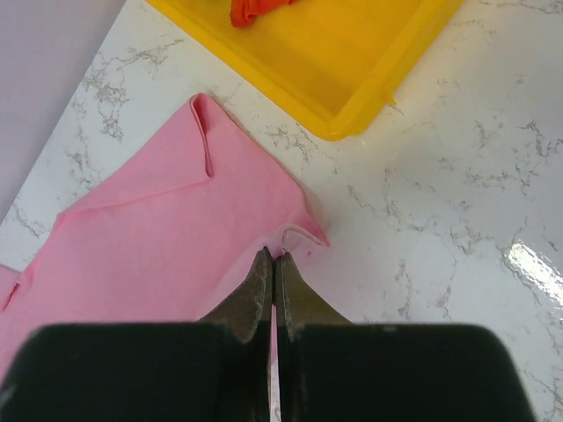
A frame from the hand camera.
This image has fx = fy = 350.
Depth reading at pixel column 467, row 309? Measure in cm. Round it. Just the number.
23
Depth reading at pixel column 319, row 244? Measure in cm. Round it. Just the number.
29
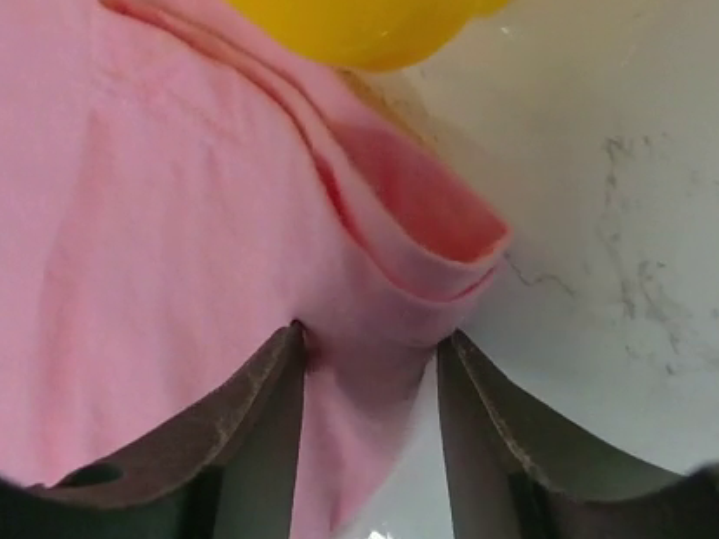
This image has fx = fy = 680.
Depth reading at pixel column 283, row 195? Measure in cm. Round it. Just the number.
16
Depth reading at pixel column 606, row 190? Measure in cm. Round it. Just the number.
13
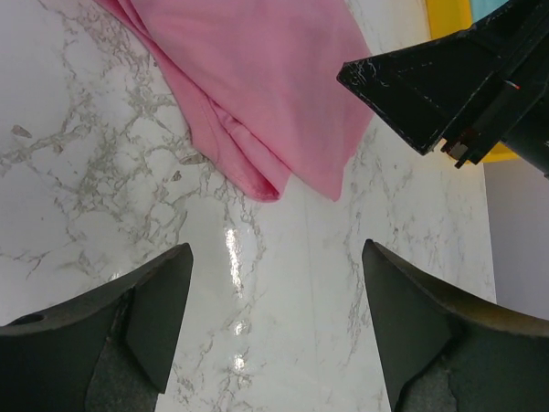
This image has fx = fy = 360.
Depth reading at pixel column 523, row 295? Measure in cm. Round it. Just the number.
70
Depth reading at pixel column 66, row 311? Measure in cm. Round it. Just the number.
8
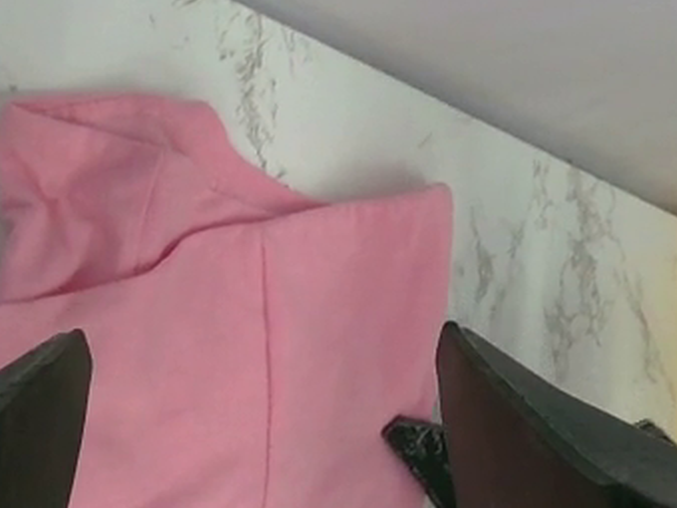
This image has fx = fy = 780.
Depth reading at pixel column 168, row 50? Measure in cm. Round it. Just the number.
32
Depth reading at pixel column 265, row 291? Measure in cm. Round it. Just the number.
34
